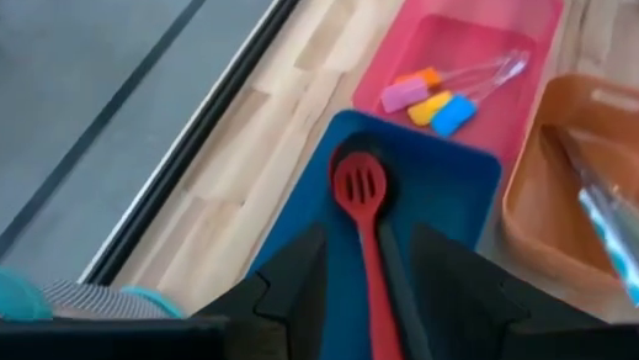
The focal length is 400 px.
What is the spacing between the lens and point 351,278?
1.397 ft

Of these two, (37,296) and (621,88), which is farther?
(621,88)

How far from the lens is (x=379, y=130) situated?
0.45m

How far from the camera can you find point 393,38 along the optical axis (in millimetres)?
519

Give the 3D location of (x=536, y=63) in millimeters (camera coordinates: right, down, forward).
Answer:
(283, -152, 504)

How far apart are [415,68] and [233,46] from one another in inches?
56.86

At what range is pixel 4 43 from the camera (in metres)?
2.10

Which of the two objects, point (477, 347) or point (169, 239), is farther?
point (169, 239)

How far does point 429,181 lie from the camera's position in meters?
0.46

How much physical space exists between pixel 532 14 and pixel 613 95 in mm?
171

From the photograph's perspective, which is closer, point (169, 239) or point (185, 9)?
point (169, 239)

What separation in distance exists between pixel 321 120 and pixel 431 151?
0.16 metres

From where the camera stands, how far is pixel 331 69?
559 millimetres

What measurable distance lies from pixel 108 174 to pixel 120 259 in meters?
1.29

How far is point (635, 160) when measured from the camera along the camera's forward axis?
1.396 ft

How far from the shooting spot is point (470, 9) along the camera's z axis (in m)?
0.54

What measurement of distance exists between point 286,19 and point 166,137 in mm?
1166

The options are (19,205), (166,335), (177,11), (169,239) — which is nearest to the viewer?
(166,335)

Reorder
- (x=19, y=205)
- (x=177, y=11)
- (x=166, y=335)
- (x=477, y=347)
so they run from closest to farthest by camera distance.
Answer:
(x=166, y=335) → (x=477, y=347) → (x=19, y=205) → (x=177, y=11)

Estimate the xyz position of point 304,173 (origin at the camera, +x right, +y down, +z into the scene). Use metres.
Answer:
(-0.015, -0.007, 0.423)

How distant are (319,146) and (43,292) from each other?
270mm

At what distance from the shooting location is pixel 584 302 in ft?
1.24

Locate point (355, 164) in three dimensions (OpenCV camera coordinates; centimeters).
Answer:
(4.1, -1.8, 45.1)
